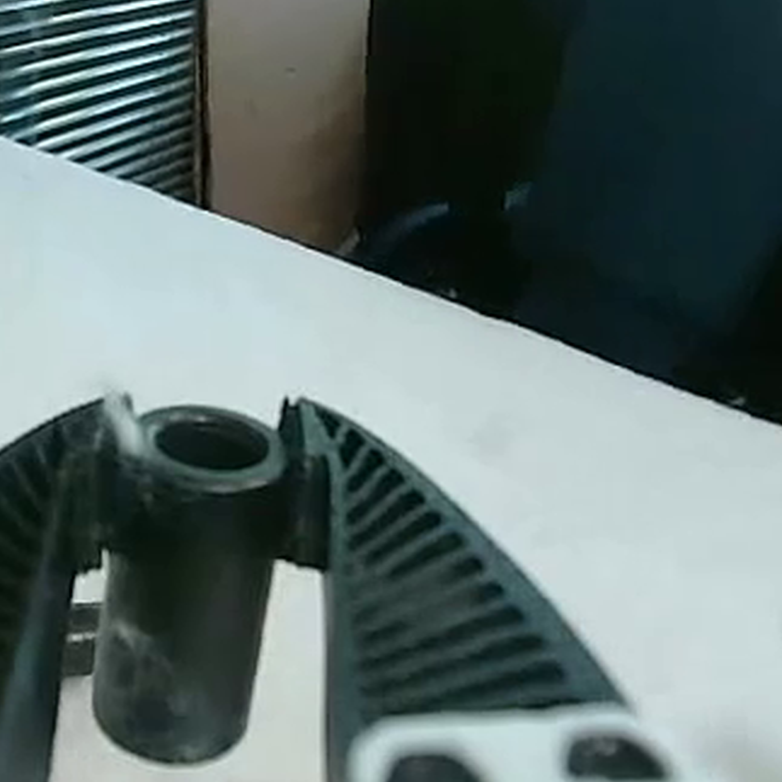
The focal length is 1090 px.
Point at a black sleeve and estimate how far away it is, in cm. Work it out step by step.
Position in the image: (190, 599)
Opposite edges: (188, 763), (198, 408)
Size in pixels = √((198 − 188)² + (763 − 408)²) = 355 px
Physical size ≈ 4.1 cm
Distance from the camera = focal length × physical size ÷ size in pixels = 1090 × 4.1 ÷ 355 = 12.6 cm
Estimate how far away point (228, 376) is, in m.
0.42
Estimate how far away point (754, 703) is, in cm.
30.7
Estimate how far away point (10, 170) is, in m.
0.57
